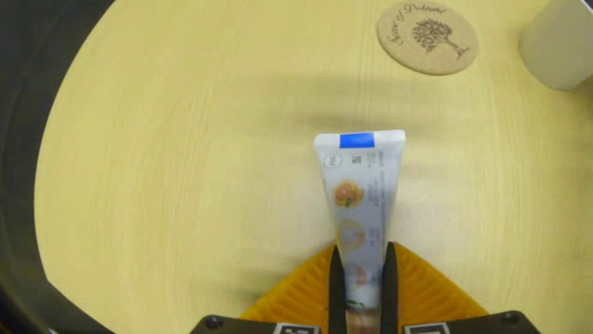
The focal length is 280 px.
how far is the spot at [494, 167] from the round cork coaster near [428, 37] in real life
Answer:
14.8 cm.
From the camera, how far is the spot at [284, 26]?
Answer:
23.3 cm.
which is nearer, the white cup near [573, 41] or the round cork coaster near [428, 37]
Answer:
The white cup.
For the spot at [506, 203] and the spot at [226, 320], which is farther from the camera?
Answer:
The spot at [506, 203].
Check whether the distance from the camera to the spot at [574, 57] exceeds 5.6 cm.
Answer:
Yep.
Please determine how far apart the pale wooden table near [175, 166] and the white cup near [573, 41] are.
Answer:
36.5 cm.
